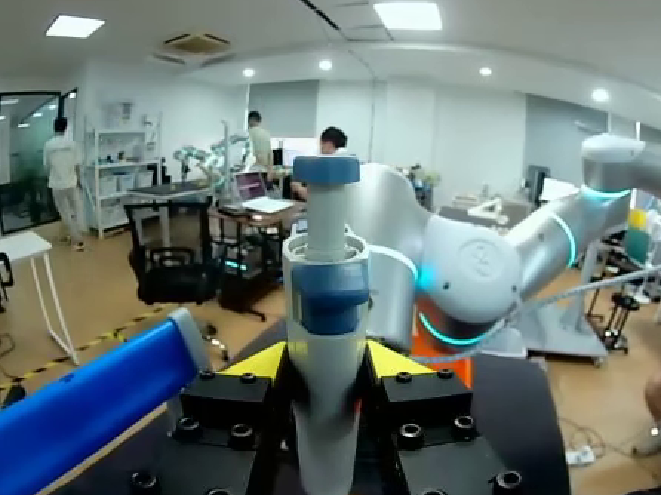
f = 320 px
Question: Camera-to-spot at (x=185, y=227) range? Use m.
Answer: ~1.42 m.

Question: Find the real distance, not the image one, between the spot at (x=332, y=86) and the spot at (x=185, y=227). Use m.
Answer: ~4.82 m.

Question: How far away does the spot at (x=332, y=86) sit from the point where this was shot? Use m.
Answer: ~5.24 m.

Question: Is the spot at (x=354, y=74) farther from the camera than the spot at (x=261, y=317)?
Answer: Yes.

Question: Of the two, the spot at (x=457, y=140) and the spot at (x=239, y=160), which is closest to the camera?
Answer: The spot at (x=239, y=160).

